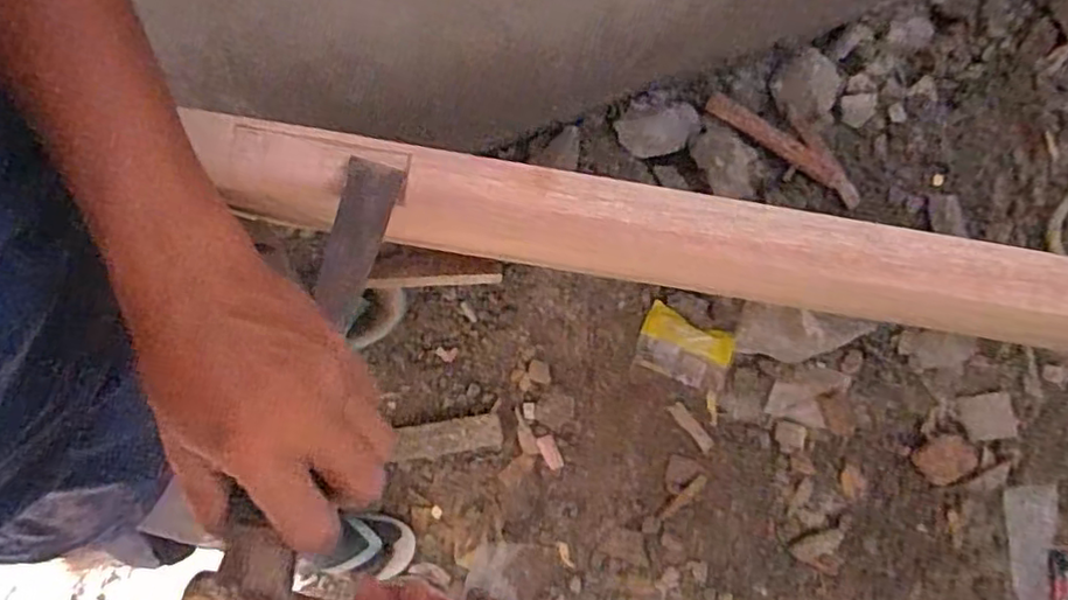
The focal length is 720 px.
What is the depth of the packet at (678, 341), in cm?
125.9
